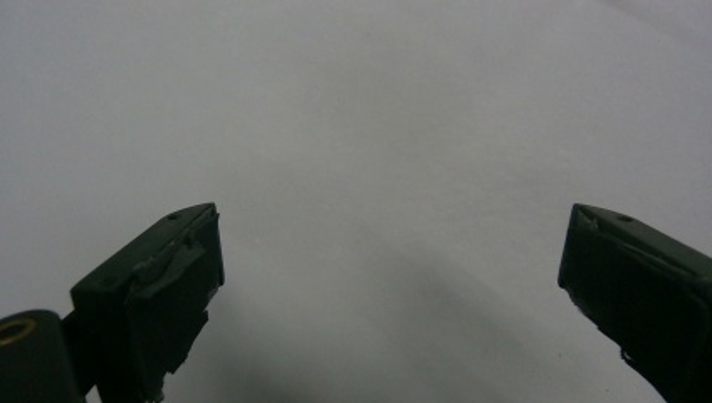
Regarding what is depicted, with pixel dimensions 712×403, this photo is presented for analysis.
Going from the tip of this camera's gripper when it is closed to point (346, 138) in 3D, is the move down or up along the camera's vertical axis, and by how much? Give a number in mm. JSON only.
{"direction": "up", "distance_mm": 34}

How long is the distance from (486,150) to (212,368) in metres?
0.139

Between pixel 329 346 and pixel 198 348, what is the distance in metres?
0.049

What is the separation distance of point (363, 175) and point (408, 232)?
0.031 m

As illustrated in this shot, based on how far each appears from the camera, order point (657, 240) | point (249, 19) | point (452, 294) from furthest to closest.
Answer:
point (249, 19) > point (452, 294) > point (657, 240)

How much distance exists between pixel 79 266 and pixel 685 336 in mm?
186

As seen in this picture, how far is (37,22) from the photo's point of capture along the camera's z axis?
0.186 meters

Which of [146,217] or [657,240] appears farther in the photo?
[146,217]

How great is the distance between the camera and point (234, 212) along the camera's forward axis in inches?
5.93

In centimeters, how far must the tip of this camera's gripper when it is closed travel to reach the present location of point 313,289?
4.7

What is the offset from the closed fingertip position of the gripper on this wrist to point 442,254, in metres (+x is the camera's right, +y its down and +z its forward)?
(0.026, 0.014, 0.032)

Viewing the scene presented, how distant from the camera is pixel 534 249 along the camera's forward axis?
0.474 feet

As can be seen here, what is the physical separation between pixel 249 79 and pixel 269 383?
5.12 inches

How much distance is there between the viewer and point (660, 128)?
0.160m

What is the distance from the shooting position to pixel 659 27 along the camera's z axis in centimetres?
17.7

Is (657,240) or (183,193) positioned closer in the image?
(657,240)

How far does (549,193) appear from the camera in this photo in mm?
151

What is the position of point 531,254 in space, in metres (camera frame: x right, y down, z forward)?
(0.070, 0.021, 0.144)

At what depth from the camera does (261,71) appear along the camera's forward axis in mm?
172

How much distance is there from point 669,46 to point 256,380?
23.6cm

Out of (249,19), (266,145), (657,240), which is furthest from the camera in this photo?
(249,19)

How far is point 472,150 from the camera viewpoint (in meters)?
0.158

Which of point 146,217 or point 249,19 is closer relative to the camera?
point 146,217

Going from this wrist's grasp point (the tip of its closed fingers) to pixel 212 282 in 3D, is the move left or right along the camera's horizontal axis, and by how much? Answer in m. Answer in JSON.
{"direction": "left", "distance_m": 0.043}

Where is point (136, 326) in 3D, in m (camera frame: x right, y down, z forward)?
(-0.037, 0.021, 0.061)

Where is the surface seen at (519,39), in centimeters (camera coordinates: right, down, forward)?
(7.9, -7.8, 17.5)

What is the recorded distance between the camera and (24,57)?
0.179 metres
